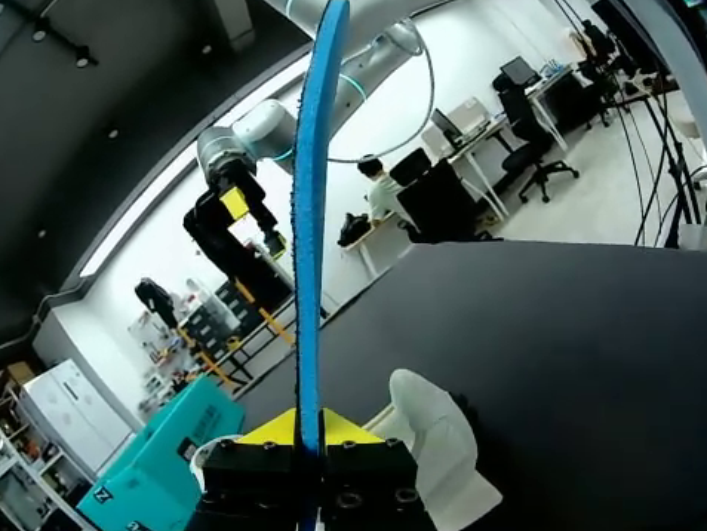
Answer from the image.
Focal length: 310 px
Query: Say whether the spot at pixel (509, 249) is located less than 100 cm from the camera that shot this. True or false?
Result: True
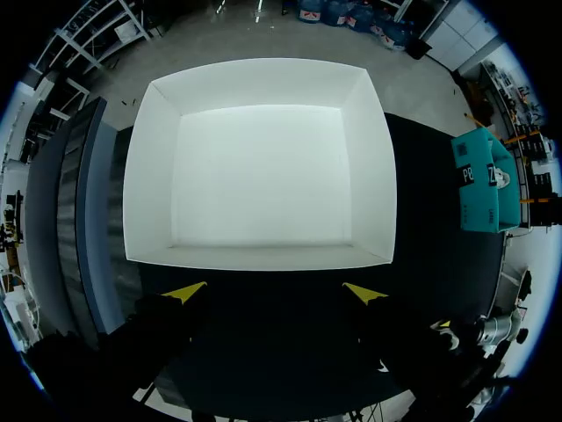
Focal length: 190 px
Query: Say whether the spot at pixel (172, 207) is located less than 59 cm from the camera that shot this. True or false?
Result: True
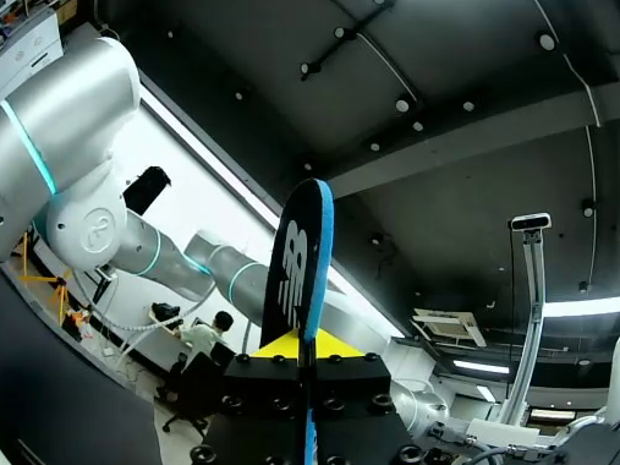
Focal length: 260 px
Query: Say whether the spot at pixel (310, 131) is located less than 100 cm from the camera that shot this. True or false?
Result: False
